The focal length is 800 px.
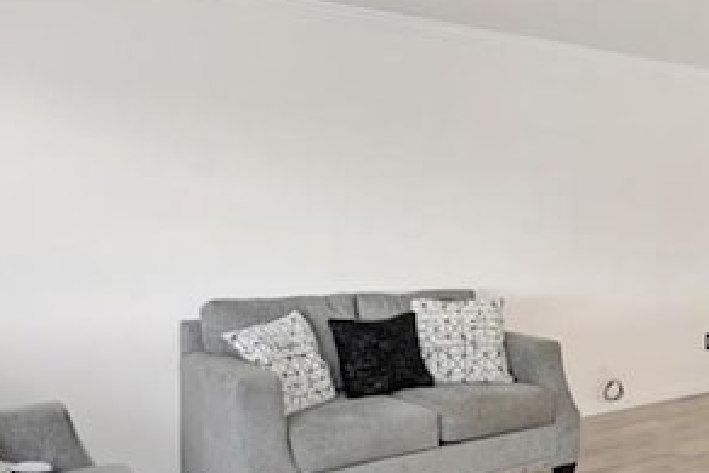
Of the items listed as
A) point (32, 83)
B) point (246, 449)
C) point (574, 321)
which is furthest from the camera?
point (574, 321)

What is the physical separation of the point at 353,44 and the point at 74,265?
169 cm

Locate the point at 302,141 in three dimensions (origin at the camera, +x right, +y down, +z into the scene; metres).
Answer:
(-0.24, -0.48, 4.12)

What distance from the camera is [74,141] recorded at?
3.69 m

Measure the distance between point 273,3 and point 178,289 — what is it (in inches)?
56.4

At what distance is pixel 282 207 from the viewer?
408cm

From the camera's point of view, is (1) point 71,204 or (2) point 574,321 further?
(2) point 574,321

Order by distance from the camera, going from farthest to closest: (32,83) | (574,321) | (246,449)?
(574,321) → (32,83) → (246,449)

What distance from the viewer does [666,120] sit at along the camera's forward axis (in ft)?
17.1

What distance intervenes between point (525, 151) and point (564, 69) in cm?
61

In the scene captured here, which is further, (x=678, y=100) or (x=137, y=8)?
(x=678, y=100)

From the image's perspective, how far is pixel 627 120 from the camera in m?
5.07

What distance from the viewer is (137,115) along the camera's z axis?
3794 millimetres

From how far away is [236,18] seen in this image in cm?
396

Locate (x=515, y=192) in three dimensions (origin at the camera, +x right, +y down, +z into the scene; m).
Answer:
(0.97, -0.26, 4.70)

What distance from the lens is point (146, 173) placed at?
382 cm

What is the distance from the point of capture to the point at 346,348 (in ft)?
12.1

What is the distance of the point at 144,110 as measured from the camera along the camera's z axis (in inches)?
150

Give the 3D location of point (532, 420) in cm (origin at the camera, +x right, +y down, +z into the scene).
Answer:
(80, 82, 352)

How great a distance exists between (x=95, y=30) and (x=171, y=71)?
1.11ft

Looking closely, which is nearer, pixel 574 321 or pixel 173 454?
pixel 173 454

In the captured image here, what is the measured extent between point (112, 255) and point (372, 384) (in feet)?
4.13

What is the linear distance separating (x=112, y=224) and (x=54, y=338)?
52 cm
